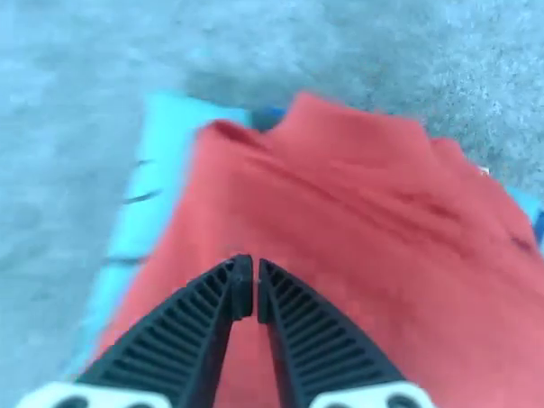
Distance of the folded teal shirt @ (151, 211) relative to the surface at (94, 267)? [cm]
Around 5.5 centimetres.
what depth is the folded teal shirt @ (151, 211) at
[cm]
Around 15.3 centimetres.
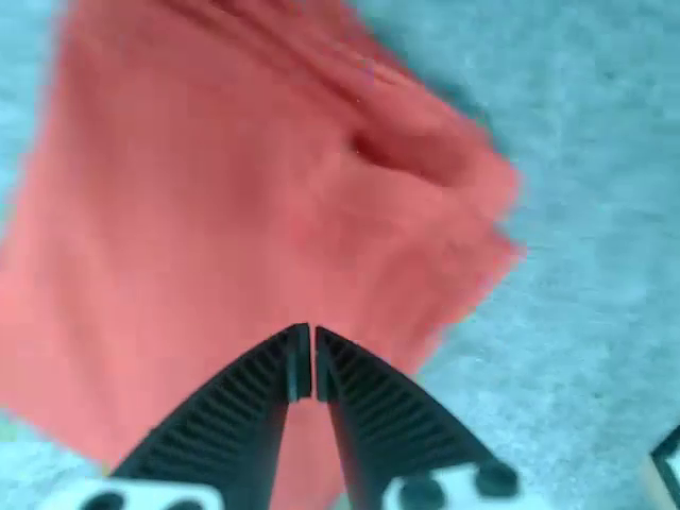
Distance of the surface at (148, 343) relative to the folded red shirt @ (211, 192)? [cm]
Around 6.5 centimetres.
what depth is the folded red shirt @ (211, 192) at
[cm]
Around 16.7 centimetres.
